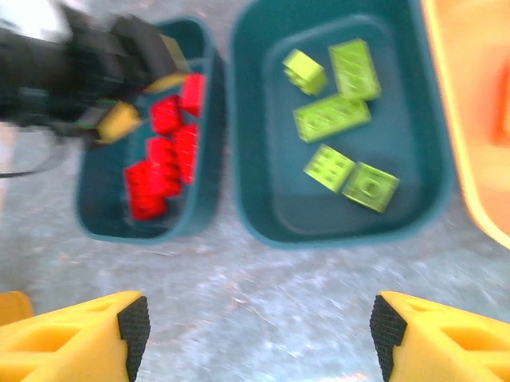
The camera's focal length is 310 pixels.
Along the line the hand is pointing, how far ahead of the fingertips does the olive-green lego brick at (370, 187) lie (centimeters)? 16.8 centimeters
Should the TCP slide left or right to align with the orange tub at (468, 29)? right
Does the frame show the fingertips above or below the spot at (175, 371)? above
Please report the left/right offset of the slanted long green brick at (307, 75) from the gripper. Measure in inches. 1.8 inches right
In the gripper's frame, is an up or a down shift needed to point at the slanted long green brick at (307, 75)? up
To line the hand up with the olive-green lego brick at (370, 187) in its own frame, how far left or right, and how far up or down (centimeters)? 9.5 centimeters right, 4.2 centimeters down
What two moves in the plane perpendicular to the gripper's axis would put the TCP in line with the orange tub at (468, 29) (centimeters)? 18.4 centimeters right, 7.9 centimeters up
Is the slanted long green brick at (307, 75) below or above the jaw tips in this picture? above
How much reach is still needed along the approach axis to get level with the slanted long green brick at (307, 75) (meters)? 0.244 meters
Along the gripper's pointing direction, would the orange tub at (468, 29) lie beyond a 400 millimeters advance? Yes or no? no
